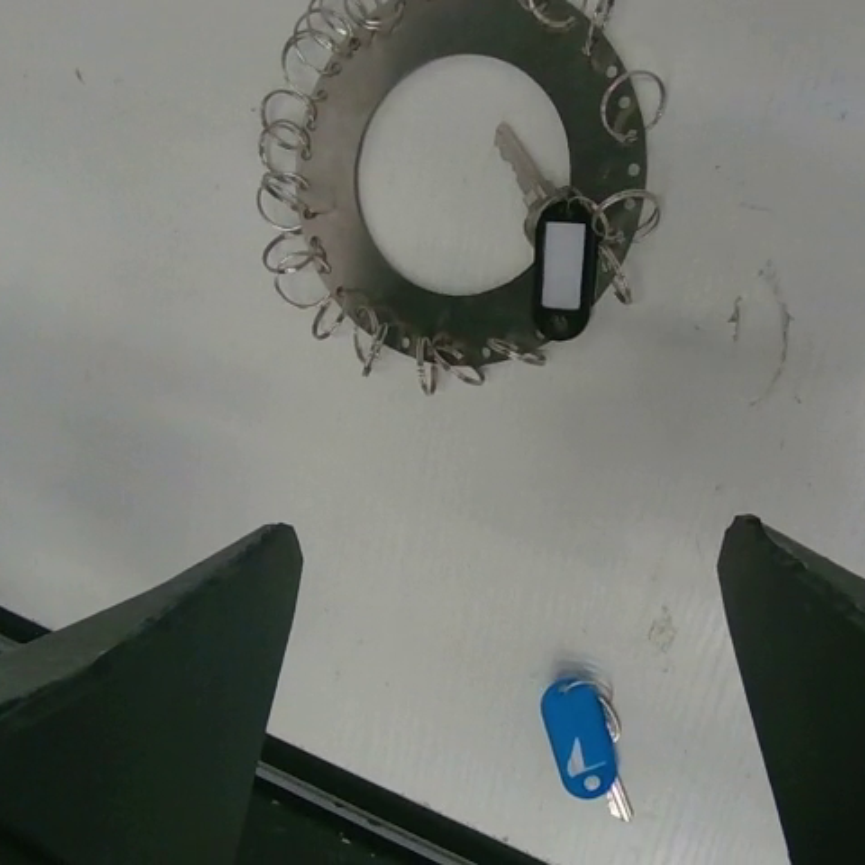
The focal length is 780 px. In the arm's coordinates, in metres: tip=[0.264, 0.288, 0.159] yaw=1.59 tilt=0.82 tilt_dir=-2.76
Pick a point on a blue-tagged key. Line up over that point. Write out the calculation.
Blue-tagged key: at (573, 703)
Going straight down, the gripper lands at: (652, 441)
Gap right in the picture ≈ -0.027 m
Gap up in the picture ≈ -0.102 m
Picture right, in the arm's axes = (cos(yaw), sin(yaw)) = (cos(1.59), sin(1.59)) = (-0.019, 1.000)
Picture up, in the arm's axes = (-sin(yaw), cos(yaw)) = (-1.000, -0.019)
Move = gap right * picture right + gap up * picture up = -0.027 * (-0.019, 1.000) + (-0.102) * (-1.000, -0.019) = (0.103, -0.025) m
New position = tip + move = (0.264, 0.288) + (0.103, -0.025) = (0.367, 0.263) m
Distance to move = sqrt(0.103^2 + (-0.025)^2) = 0.106 m
Lined up before the move (within 0.02 m)? 0.106 >= 0.02, so no
